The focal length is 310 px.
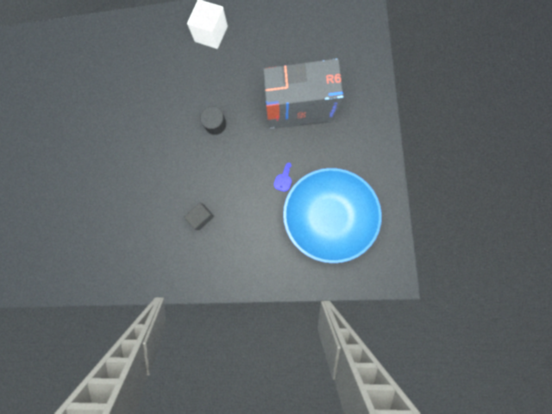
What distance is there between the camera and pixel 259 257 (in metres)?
0.489

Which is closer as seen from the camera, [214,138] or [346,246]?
[346,246]

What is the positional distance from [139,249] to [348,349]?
1.496ft

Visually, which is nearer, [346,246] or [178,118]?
[346,246]

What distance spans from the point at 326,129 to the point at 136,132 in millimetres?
327

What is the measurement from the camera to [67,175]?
51.0 centimetres

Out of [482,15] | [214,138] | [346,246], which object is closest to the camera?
[346,246]

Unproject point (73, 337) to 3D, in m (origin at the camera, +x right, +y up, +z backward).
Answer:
(-0.900, -0.578, -1.266)

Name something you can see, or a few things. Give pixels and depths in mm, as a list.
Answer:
- key (283,179): 501 mm
- box (303,93): 430 mm
- block (198,216): 467 mm
- cylinder (213,120): 486 mm
- bowl (332,215): 492 mm

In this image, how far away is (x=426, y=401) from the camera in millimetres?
1231

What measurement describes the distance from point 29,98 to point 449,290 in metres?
1.455

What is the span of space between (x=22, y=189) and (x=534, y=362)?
168.8 centimetres

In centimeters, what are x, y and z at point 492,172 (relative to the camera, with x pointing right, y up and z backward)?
(84.8, 14.1, -134.0)

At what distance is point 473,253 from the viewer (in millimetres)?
1300

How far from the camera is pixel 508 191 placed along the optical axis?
1329 millimetres

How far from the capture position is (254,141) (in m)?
0.513

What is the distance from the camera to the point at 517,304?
1.274 metres

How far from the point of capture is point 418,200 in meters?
1.328
